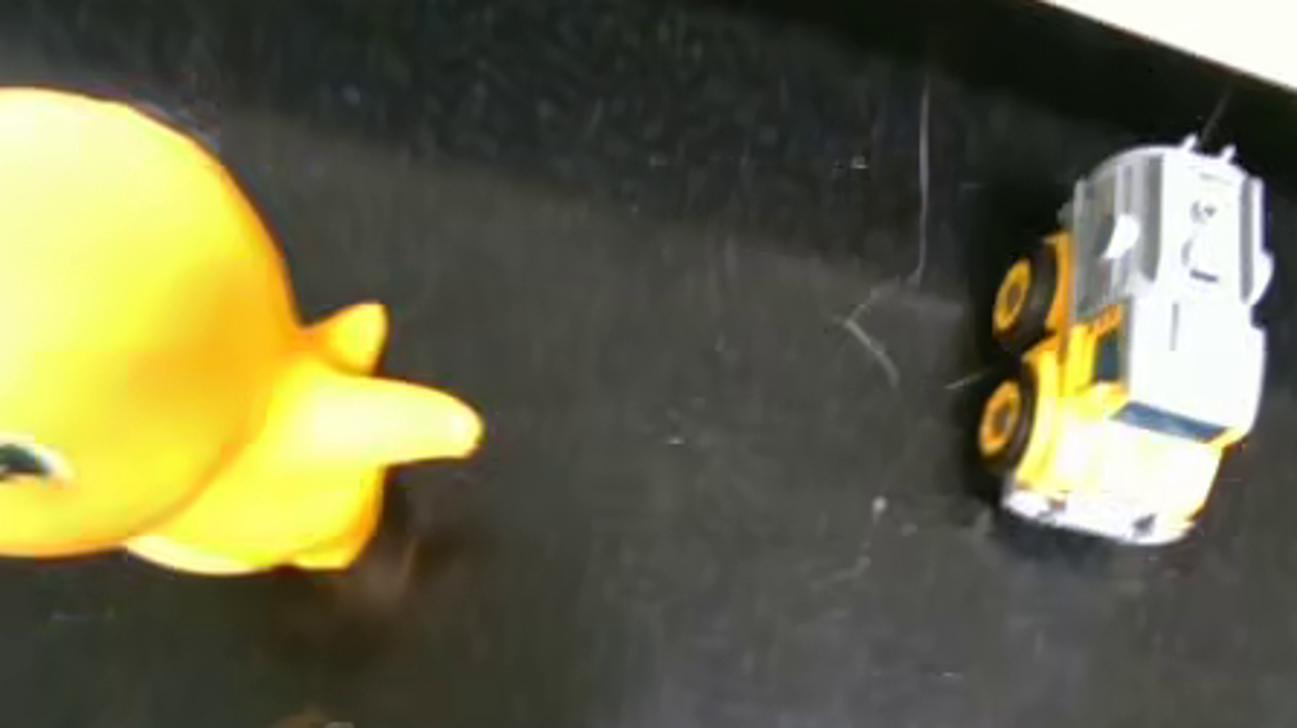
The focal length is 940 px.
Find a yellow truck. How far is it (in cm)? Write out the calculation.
Location: (1121, 410)
Edges: (1103, 537), (1153, 145)
Size in the image = sqrt((1153 - 1103)**2 + (537 - 145)**2) = 395 px
Physical size ~ 11.0 cm
Distance = focal length * physical size / size in the image = 940 * 11.0 / 395 = 26.2 cm
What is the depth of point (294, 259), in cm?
26.5
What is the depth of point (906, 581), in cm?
27.9
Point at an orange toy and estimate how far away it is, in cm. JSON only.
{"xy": [103, 401], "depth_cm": 12.8}
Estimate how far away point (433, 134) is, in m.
0.286
